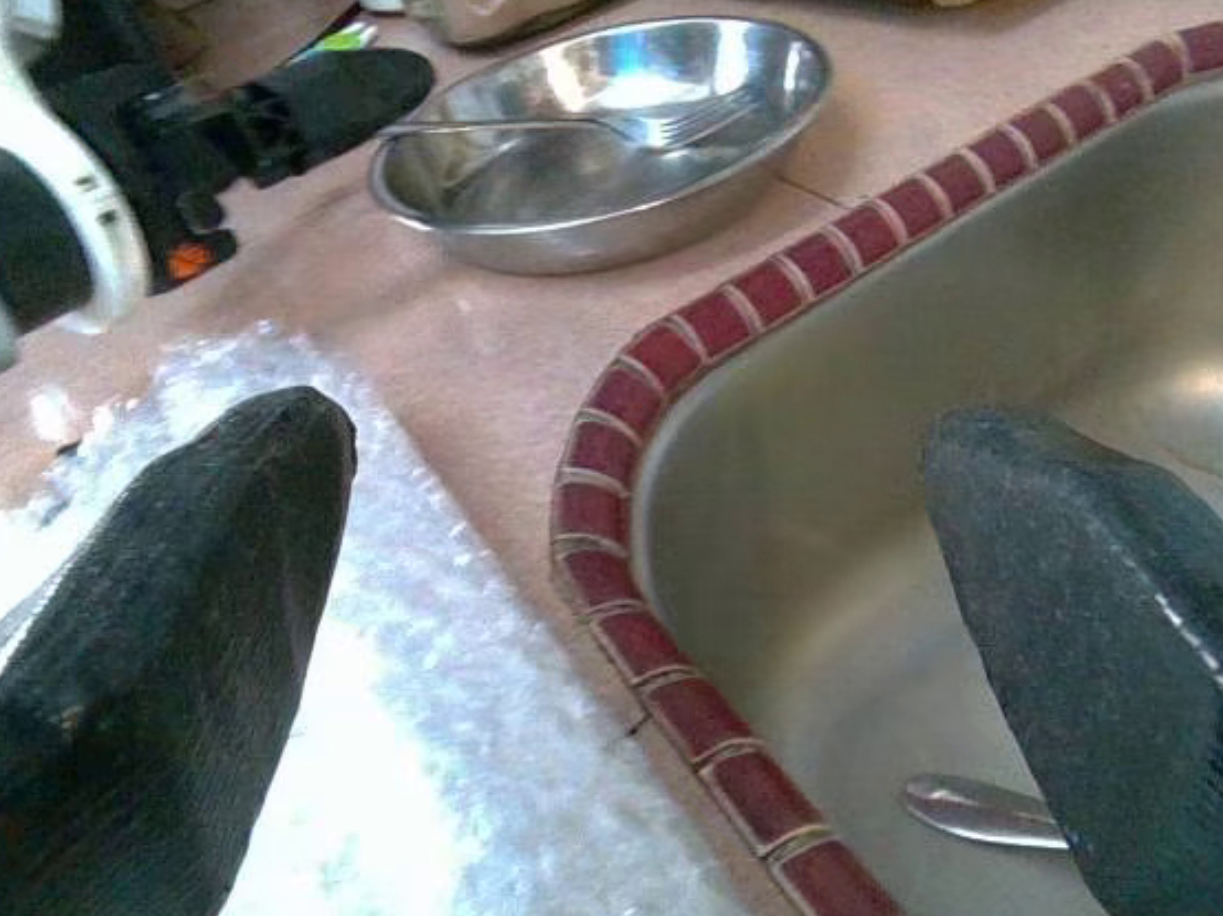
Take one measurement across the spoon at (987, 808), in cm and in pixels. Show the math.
Physical size ≈ 2.0 cm
Edge pixels: (979, 844), (994, 784)
Size in the image = √((994 − 979)² + (844 − 784)²) = 62 px
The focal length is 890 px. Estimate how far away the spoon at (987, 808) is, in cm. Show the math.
Depth = focal length × physical size ÷ size in the image = 890 × 2.0 ÷ 62 = 28.7 cm
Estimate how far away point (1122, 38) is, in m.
0.315
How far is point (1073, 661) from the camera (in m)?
0.073
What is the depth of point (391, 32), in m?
0.549
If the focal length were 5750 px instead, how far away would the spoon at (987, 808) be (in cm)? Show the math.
Depth = focal length × physical size ÷ size in the image = 5750 × 2.0 ÷ 62 = 185.5 cm
